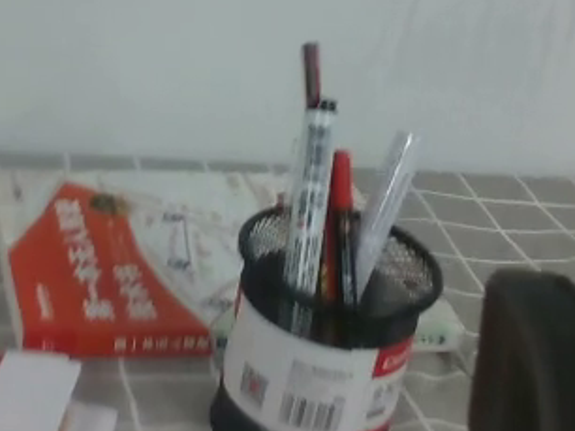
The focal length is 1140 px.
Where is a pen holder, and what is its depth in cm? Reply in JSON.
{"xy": [307, 398], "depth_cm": 48.1}
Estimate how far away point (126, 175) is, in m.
0.713
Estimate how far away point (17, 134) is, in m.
0.753
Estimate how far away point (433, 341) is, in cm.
60.6
